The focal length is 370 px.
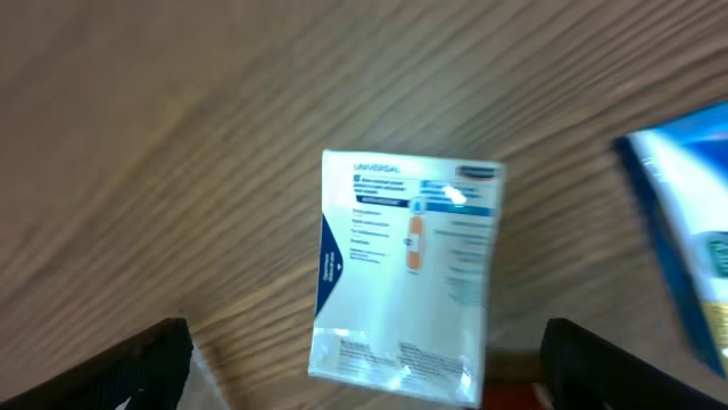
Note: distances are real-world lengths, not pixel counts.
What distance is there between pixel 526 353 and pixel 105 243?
0.274 meters

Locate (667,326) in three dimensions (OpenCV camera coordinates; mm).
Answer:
(150, 60, 179)

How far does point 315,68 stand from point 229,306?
0.155 m

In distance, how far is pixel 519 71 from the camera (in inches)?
7.35

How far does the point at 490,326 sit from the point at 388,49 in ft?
0.523

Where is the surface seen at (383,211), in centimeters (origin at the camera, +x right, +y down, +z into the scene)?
(1.1, 0.4, 16.9)

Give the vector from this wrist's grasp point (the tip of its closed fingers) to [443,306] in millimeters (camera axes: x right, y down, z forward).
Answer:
(37, 11, 68)

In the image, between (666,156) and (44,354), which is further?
(44,354)

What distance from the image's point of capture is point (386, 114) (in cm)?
20.3

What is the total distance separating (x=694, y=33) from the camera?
169mm

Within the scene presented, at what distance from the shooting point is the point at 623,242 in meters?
0.181

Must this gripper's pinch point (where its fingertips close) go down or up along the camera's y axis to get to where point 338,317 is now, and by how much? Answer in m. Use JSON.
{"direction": "down", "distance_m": 0.019}

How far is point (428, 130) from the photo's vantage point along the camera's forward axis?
19.9 centimetres

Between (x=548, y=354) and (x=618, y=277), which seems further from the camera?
(x=618, y=277)

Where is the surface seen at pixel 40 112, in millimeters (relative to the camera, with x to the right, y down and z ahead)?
(-225, -64, 257)

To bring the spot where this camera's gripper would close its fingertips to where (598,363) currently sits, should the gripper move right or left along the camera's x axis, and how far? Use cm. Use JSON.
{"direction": "right", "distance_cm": 4.7}

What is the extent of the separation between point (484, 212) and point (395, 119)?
0.248ft

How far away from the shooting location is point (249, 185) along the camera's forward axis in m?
0.224

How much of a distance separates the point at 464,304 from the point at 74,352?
10.95 inches

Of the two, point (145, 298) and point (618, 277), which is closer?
point (618, 277)

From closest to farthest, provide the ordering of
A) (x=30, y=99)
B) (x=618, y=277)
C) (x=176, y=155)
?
(x=618, y=277), (x=176, y=155), (x=30, y=99)

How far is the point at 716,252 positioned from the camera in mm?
147

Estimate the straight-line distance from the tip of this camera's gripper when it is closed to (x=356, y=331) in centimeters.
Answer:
8.4

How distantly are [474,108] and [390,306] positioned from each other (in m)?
0.110

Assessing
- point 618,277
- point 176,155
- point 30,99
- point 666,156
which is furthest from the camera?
point 30,99

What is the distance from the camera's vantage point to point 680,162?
14.9 cm

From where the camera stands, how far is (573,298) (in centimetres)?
18.7
